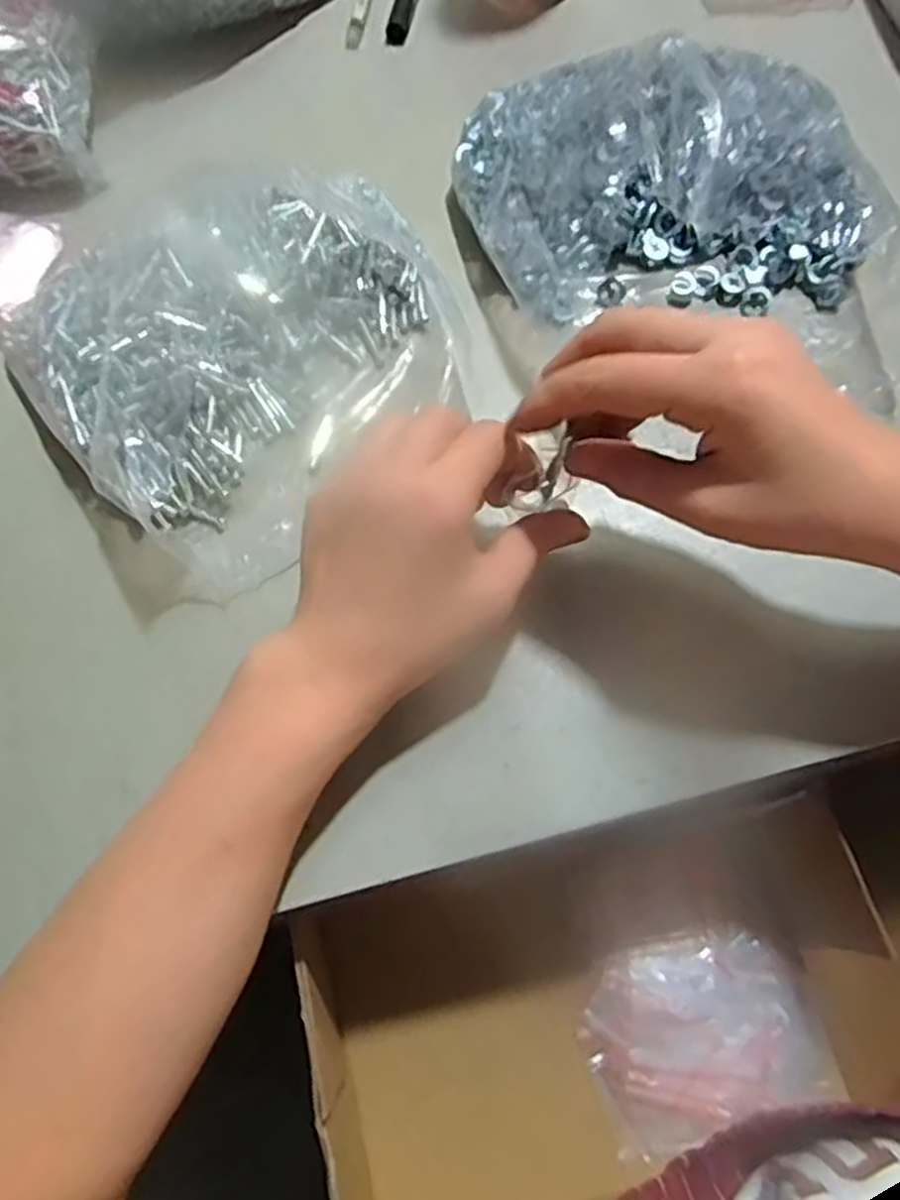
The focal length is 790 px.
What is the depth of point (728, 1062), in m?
0.438
